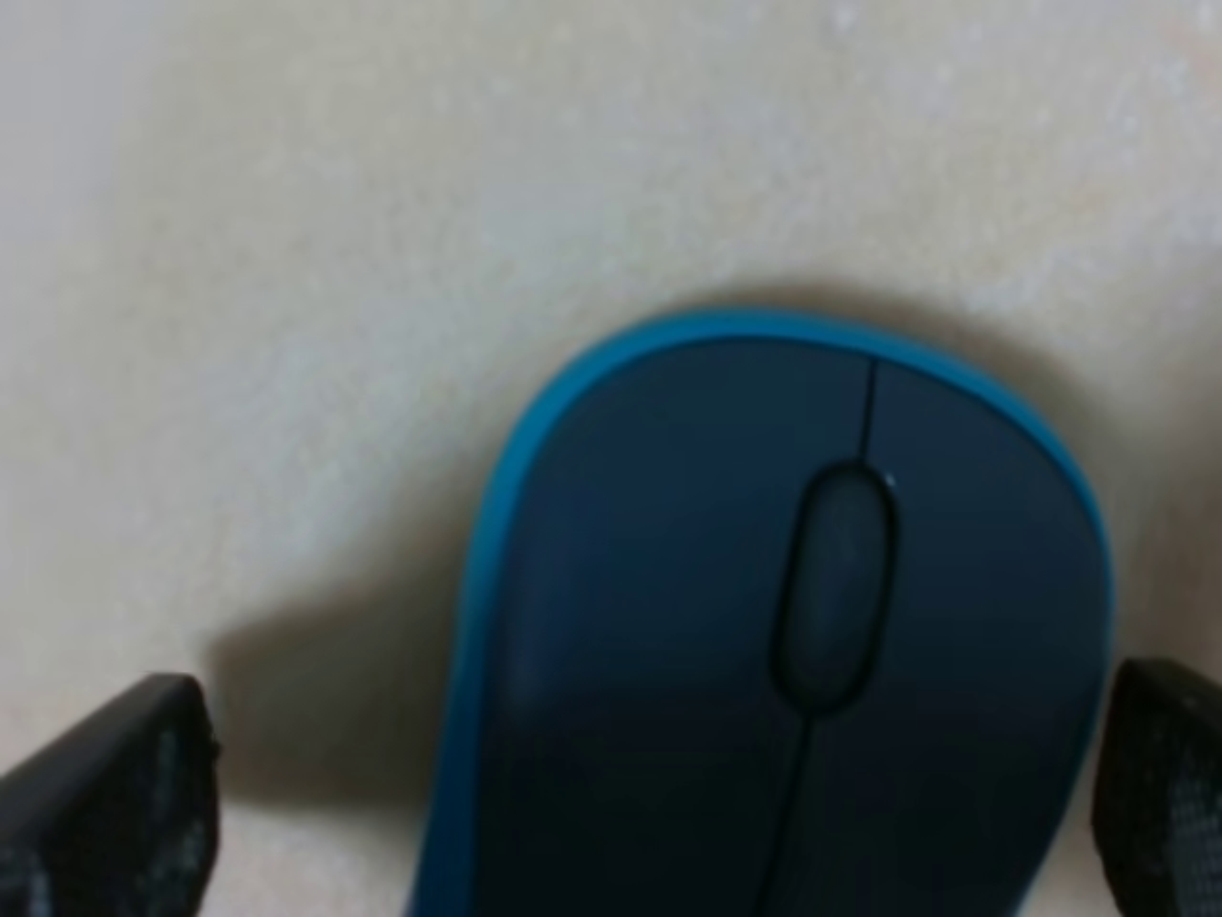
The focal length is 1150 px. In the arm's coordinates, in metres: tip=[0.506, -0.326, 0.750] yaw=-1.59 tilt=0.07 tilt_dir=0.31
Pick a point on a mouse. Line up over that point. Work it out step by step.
Mouse: pixel (781, 629)
Going straight down, the gripper lands at: (653, 759)
Gap right in the image ≈ 0.011 m
Gap up in the image ≈ 0.023 m
Image right, in the arm's axes = (cos(yaw), sin(yaw)) = (cos(-1.59), sin(-1.59)) = (-0.019, -1.000)
Image up, in the arm's axes = (-sin(yaw), cos(yaw)) = (1.000, -0.019)
Move = gap right · image right + gap up · image up = 0.011 · (-0.019, -1.000) + 0.023 · (1.000, -0.019) = (0.023, -0.011) m
Target = tip + move = (0.506, -0.326) + (0.023, -0.011) = (0.529, -0.337) m
Length of the move = √(0.023² + (-0.011)²) = 0.025 m
Lined up before moving (within 0.02 m)? 0.025 ≥ 0.02, so no
